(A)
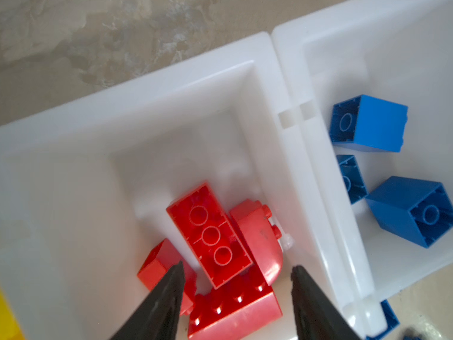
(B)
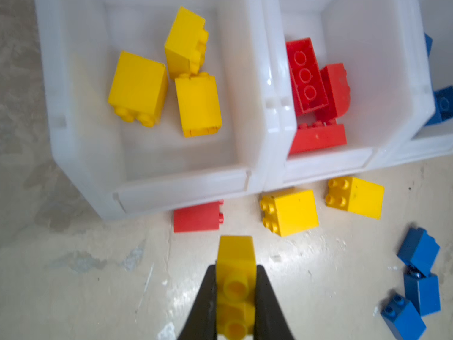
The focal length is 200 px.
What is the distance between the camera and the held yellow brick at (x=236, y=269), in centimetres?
7.9 cm.
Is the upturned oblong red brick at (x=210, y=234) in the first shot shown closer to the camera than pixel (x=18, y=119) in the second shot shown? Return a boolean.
True
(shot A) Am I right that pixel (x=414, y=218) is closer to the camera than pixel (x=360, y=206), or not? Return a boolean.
True
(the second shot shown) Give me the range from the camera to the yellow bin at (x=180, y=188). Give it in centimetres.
14.3 cm.
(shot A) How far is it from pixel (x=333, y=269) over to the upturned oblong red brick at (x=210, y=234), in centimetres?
7.8 cm.
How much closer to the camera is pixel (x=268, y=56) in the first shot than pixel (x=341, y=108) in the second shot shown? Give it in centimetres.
9.4 cm.
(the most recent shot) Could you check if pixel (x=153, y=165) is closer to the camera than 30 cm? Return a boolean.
True
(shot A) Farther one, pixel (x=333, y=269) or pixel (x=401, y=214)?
Pixel (x=401, y=214).
